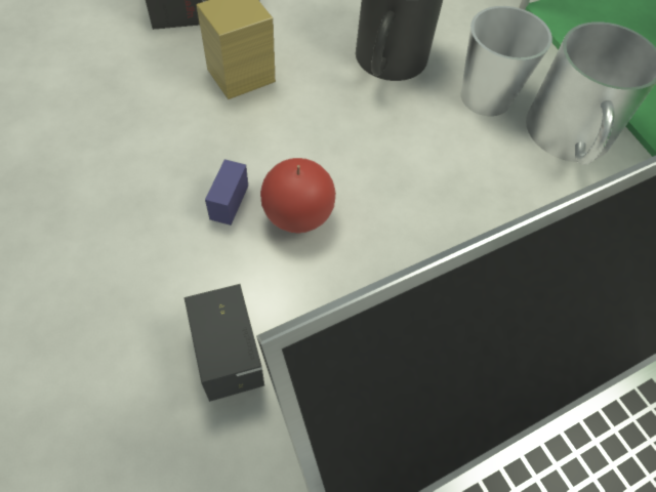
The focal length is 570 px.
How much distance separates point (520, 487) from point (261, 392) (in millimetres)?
203

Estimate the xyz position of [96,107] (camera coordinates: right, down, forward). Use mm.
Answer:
(-241, -145, 595)

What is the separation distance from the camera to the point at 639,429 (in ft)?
1.429

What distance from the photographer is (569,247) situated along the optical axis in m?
0.355

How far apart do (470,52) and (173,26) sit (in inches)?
13.40

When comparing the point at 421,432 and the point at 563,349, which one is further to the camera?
the point at 563,349

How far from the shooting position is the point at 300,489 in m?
0.414

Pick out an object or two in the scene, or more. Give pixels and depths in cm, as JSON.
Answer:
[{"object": "block", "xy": [238, 44], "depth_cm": 55.9}, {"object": "mug", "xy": [402, 39], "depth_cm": 58.9}]

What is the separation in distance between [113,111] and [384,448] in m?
0.439

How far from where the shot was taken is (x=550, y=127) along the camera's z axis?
1.875ft

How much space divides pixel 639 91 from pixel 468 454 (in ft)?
1.153

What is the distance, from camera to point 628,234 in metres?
0.376

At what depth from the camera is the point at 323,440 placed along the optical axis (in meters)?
0.333

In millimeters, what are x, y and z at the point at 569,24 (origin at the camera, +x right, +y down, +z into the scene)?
(293, -269, 693)

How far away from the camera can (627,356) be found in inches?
17.44

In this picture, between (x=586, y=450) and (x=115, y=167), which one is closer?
(x=586, y=450)

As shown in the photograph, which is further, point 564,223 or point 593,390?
point 593,390

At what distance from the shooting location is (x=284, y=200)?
0.480 m
